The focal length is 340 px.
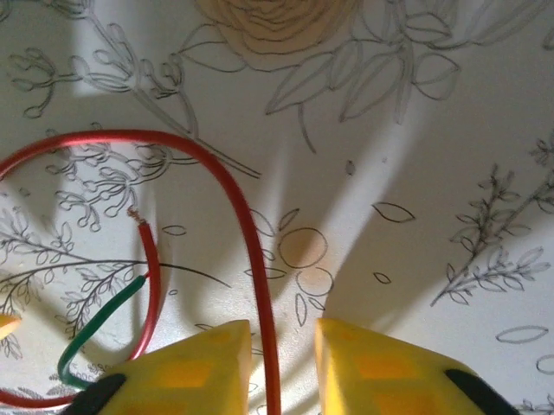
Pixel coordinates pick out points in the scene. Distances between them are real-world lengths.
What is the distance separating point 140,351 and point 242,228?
0.056 metres

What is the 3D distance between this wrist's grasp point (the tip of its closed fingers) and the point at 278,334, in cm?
0.4

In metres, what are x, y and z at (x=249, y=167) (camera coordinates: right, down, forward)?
(-0.007, -0.010, 0.084)

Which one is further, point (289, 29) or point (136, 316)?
point (136, 316)

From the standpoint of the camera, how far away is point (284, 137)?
0.081 metres

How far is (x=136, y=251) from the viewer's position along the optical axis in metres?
0.097

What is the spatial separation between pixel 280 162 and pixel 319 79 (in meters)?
0.021

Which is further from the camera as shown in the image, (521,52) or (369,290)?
(369,290)

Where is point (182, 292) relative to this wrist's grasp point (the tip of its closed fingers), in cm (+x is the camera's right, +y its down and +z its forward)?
(-3.0, -1.1, 0.5)

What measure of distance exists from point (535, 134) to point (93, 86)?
10.4 centimetres

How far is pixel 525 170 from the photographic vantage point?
73mm

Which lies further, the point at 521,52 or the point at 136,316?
the point at 136,316

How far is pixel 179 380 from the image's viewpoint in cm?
6.6

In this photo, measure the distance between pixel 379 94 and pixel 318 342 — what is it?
0.196 ft

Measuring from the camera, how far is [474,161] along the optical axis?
74 mm

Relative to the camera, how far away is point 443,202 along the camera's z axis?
0.078 m

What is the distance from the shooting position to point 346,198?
0.082 metres

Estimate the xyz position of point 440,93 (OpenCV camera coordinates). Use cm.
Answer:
(3.4, -2.4, 7.2)

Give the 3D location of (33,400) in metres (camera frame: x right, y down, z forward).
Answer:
(-0.091, 0.072, 0.124)

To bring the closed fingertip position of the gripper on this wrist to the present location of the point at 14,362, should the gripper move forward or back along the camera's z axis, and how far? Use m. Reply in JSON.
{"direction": "forward", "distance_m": 0.027}

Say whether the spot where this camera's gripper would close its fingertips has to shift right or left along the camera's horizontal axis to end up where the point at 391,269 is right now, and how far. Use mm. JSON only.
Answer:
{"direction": "right", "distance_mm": 27}

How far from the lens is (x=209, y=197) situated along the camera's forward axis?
88mm

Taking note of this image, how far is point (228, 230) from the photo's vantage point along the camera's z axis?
90 millimetres

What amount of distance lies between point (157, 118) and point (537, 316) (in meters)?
0.106
